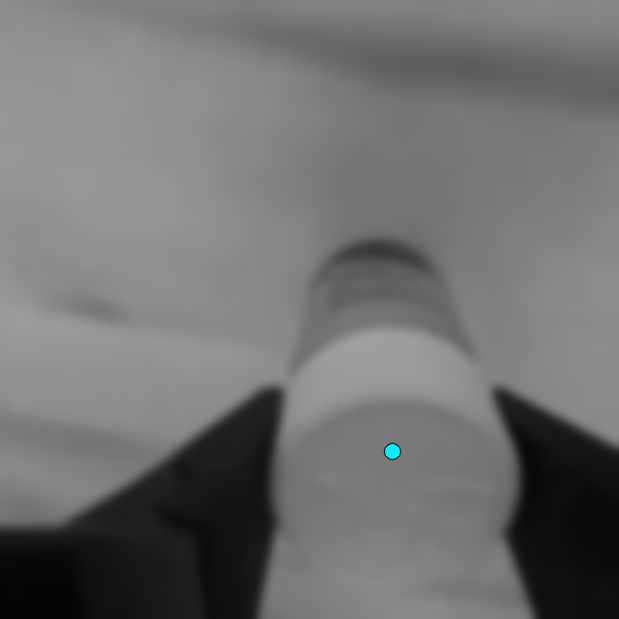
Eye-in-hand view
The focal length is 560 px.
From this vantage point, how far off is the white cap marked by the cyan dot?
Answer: 7.9 centimetres
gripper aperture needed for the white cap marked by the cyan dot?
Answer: 3.5 centimetres
